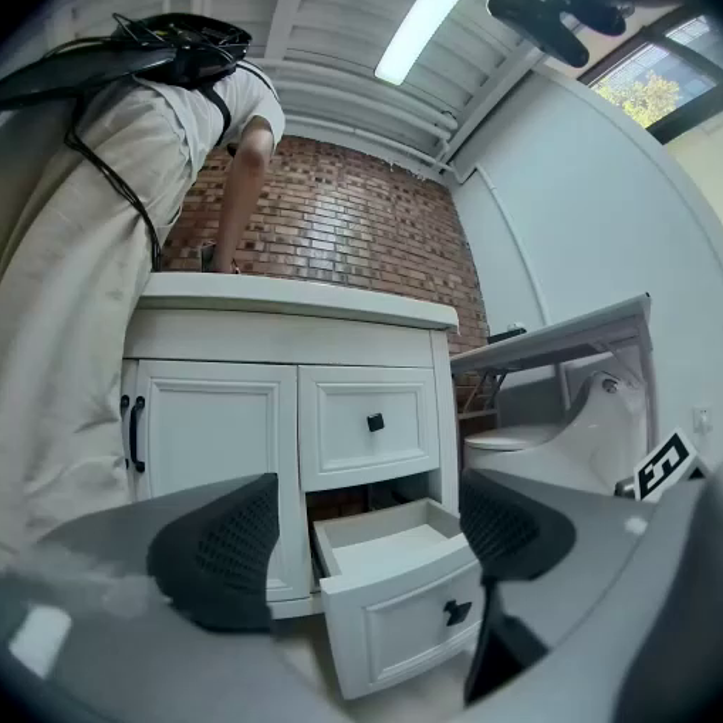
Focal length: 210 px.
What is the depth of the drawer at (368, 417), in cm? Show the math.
Real size ≈ 21.6 cm
Edge pixels: (368, 368), (368, 482)
Size in the image = 482 − 368 = 114 px
Depth = focal length × real size / size in the image = 210 × 21.6 / 114 = 39.8 cm
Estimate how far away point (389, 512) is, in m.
0.367
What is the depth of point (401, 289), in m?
1.031
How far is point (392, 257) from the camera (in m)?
1.054
